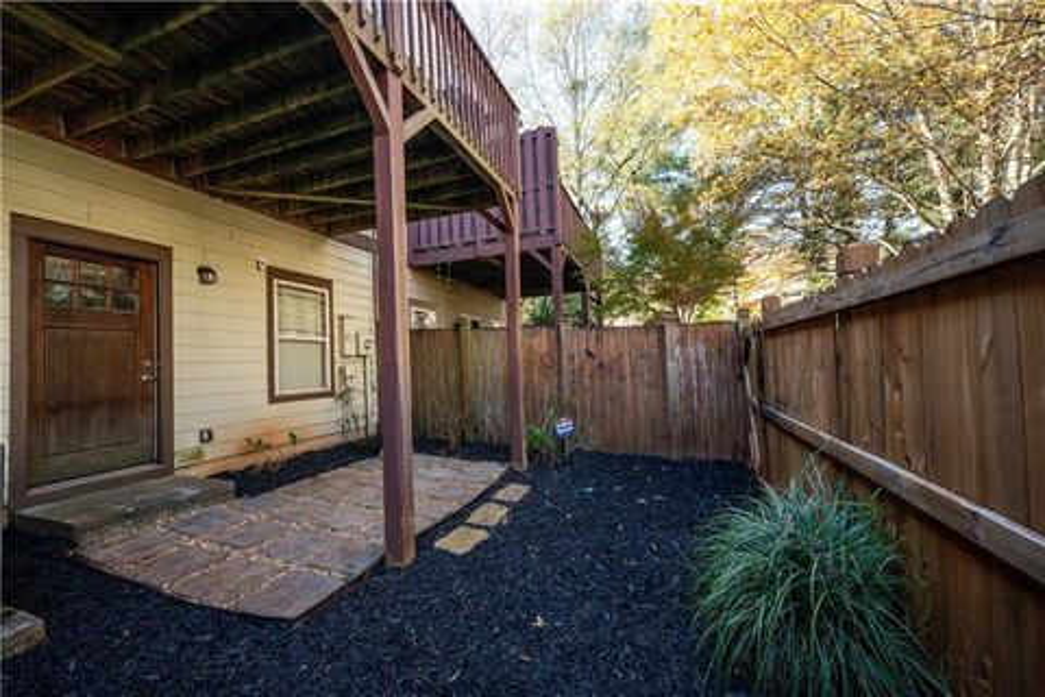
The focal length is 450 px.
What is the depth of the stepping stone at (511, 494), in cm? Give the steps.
Edge pixels: (492, 499), (530, 488)
Physical span ~ 32.6 cm
Span in pixels = sqrt((530 - 492)**2 + (499 - 488)**2) = 40 px
Distance from the camera = focal length * physical span / span in pixels = 450 * 32.6 / 40 = 366.8 cm
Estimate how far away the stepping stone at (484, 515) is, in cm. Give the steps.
Edge pixels: (465, 521), (509, 508)
Physical span ~ 32.7 cm
Span in pixels = sqrt((509 - 465)**2 + (521 - 508)**2) = 46 px
Distance from the camera = focal length * physical span / span in pixels = 450 * 32.7 / 46 = 319.9 cm
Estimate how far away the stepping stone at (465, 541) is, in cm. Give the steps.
Edge pixels: (433, 545), (489, 532)
Physical span ~ 35.7 cm
Span in pixels = sqrt((489 - 433)**2 + (545 - 532)**2) = 57 px
Distance from the camera = focal length * physical span / span in pixels = 450 * 35.7 / 57 = 281.8 cm
